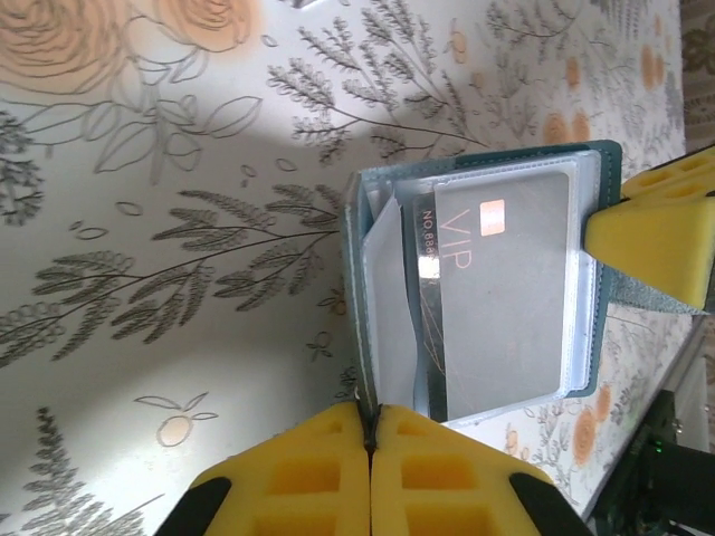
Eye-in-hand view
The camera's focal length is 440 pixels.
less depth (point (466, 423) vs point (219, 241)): point (219, 241)
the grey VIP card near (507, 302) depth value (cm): 14.9
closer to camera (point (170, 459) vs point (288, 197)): point (170, 459)
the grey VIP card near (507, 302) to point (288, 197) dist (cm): 8.1
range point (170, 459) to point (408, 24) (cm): 17.3
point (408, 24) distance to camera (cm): 17.2
